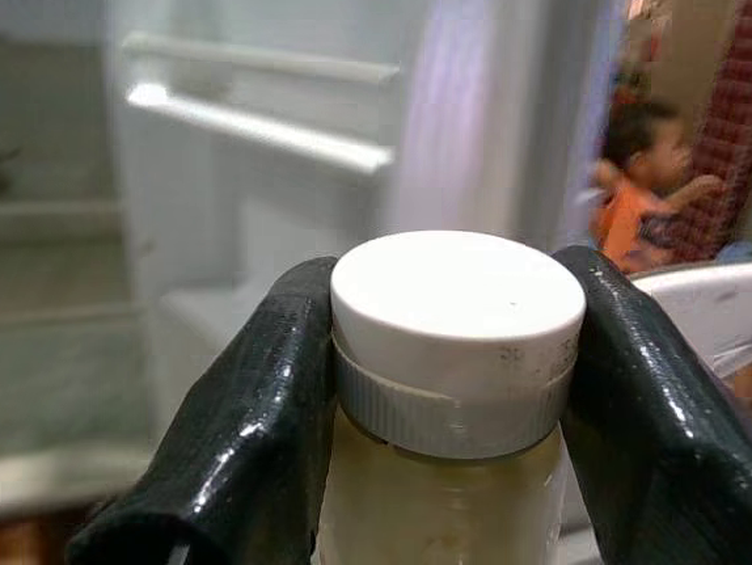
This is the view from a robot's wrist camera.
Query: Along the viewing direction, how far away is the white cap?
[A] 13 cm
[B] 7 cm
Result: B
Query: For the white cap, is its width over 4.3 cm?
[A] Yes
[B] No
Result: B
